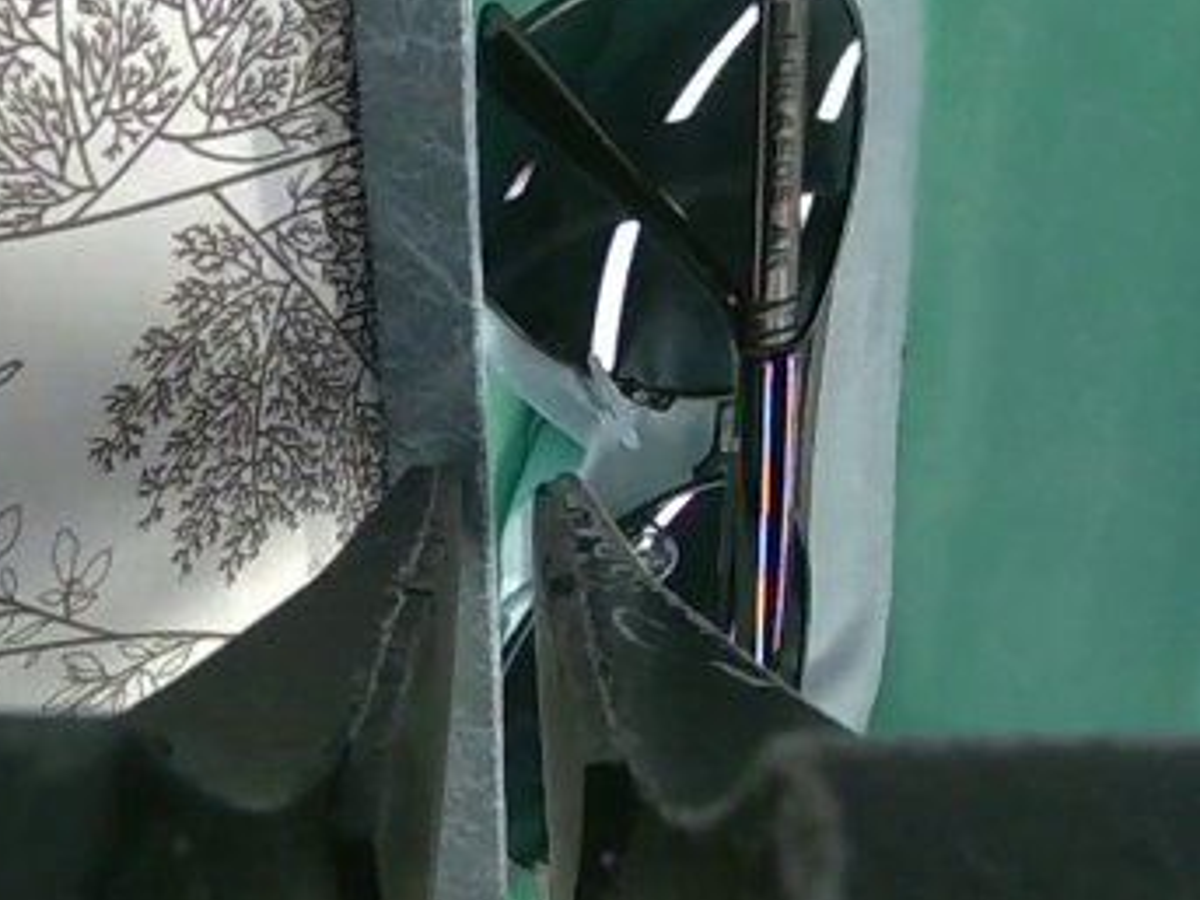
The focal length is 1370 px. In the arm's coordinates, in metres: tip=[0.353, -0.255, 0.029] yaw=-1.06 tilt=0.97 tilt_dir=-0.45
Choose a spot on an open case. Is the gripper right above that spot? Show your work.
Open case: pixel (421, 103)
Going straight down, the gripper lands at: (489, 500)
Error right in the picture ≈ -0.005 m
Error up in the picture ≈ 0.044 m
Picture right, in the arm's axes = (cos(yaw), sin(yaw)) = (cos(-1.06), sin(-1.06)) = (0.489, -0.872)
Picture up, in the arm's axes = (-sin(yaw), cos(yaw)) = (0.872, 0.489)
Move = error right * picture right + error up * picture up = -0.005 * (0.489, -0.872) + 0.044 * (0.872, 0.489) = (0.036, 0.026) m
Goal = tip + move = (0.353, -0.255) + (0.036, 0.026) = (0.389, -0.229) m
Length of the move = sqrt(0.036^2 + 0.026^2) = 0.044 m
Lined up (within 0.02 m)? 0.044 >= 0.02, so no
